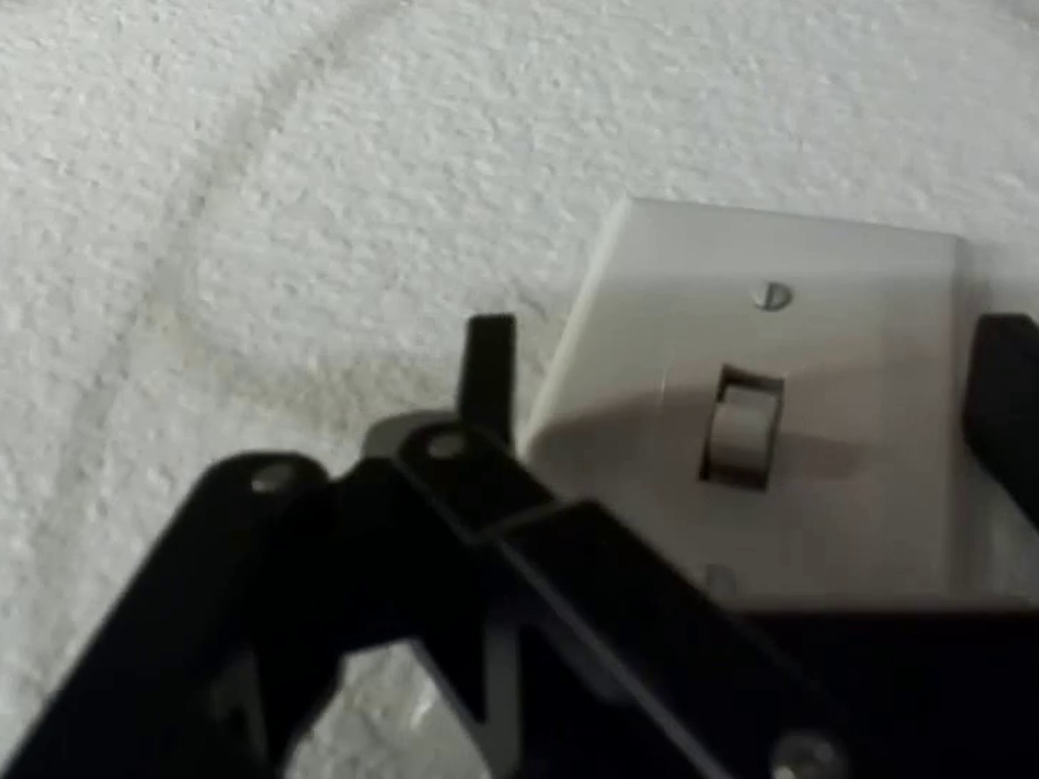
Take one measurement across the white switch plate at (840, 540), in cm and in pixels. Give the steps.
Real size ≈ 6.6 cm
Edge pixels: (544, 387), (954, 428)
Apparent size = √((954 - 544)² + (428 - 387)²) = 412 px
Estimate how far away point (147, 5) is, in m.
0.32
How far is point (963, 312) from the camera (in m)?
0.19
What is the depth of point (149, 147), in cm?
25.4
